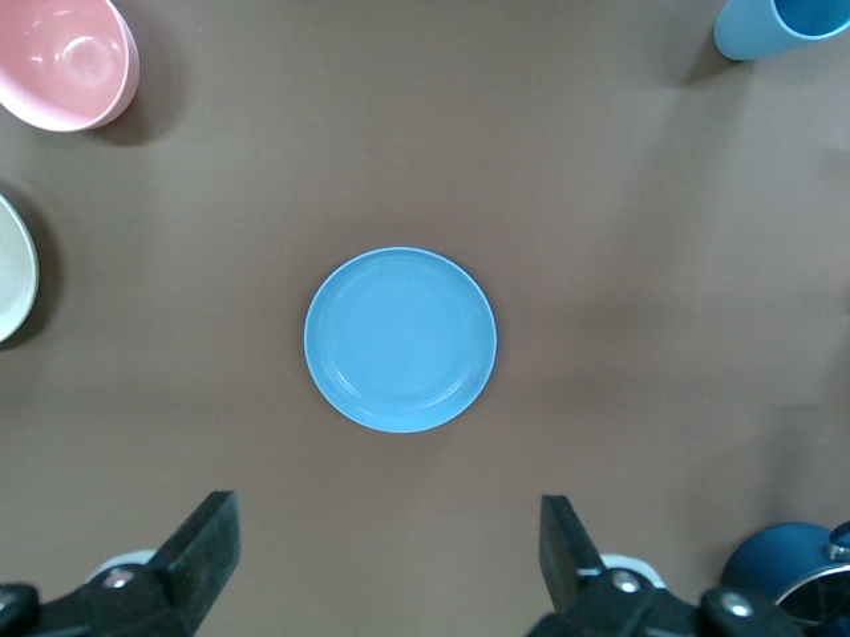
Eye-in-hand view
(1) Is the breadth of the blue plate smaller than 10 inches?
(A) No (B) Yes
Solution: (B) Yes
(2) In this picture, how far from the camera is the blue plate?
(A) 22 inches (B) 14 inches (C) 32 inches
Solution: (A) 22 inches
